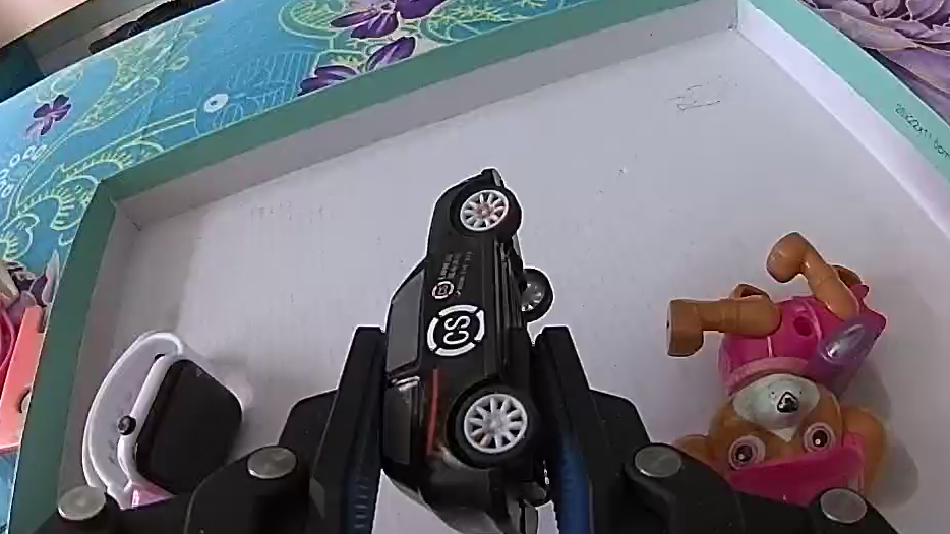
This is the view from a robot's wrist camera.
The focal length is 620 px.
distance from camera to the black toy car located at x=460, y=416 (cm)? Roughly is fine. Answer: ~9 cm.
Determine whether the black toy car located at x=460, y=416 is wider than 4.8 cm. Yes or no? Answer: No.
